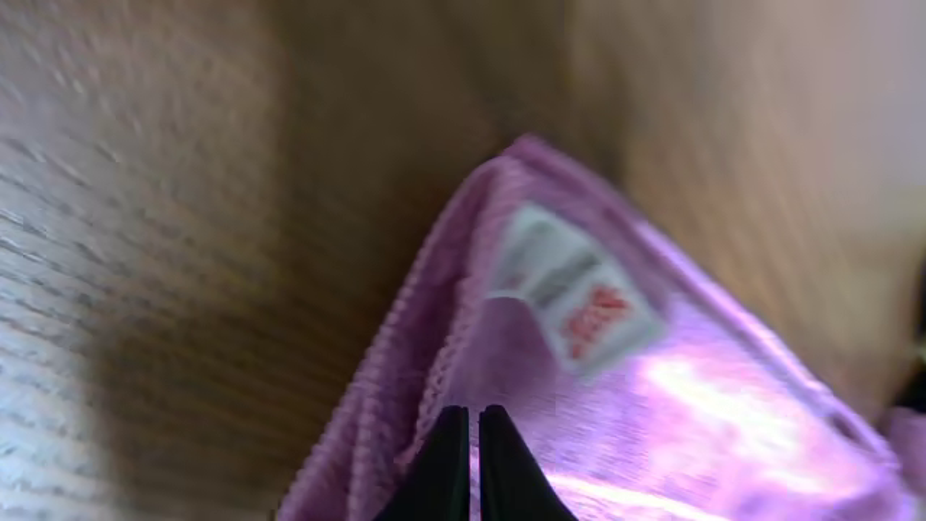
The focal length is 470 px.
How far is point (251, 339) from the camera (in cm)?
8.5
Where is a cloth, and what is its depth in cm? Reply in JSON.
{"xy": [702, 433], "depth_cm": 16.3}
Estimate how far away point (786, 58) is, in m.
0.16
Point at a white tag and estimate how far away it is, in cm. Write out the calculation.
Location: (560, 274)
Edge pixels: (540, 326), (606, 254)
Apparent span = √((606 - 540)² + (326 - 254)²) = 98 px
Real span ≈ 2.4 cm
Depth = focal length × real span / apparent span = 470 × 2.4 / 98 = 11.5 cm
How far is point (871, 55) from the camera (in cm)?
19.2
